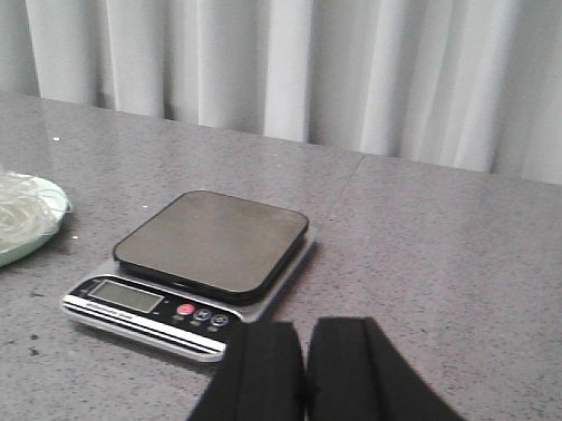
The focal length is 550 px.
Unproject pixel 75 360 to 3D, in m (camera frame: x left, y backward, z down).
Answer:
(0.148, -0.400, 0.108)

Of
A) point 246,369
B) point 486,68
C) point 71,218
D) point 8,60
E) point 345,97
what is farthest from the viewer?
point 8,60

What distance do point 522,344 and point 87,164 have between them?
53.4 centimetres

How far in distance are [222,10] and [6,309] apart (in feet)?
1.659

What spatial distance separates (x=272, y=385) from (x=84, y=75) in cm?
91.9

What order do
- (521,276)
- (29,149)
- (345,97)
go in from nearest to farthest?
(521,276)
(29,149)
(345,97)

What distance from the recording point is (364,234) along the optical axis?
572mm

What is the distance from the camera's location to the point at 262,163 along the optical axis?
72.8cm

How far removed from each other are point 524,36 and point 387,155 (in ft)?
0.757

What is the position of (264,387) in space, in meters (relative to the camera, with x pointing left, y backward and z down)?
(0.003, -0.086, 0.028)

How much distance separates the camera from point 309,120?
0.813 metres

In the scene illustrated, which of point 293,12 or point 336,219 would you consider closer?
point 336,219

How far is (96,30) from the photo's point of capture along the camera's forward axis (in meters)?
0.890

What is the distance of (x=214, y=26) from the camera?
78.1cm

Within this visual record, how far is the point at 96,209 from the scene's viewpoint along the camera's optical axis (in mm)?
594

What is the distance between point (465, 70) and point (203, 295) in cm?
47.2

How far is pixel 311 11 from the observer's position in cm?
72.6

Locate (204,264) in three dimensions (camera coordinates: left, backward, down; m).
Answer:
(0.062, -0.451, 0.044)

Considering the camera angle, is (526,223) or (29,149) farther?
(29,149)

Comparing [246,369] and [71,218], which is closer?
[246,369]

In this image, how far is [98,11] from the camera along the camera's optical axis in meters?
0.875

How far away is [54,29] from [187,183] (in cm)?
40.9

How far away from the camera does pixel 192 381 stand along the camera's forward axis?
1.266 ft
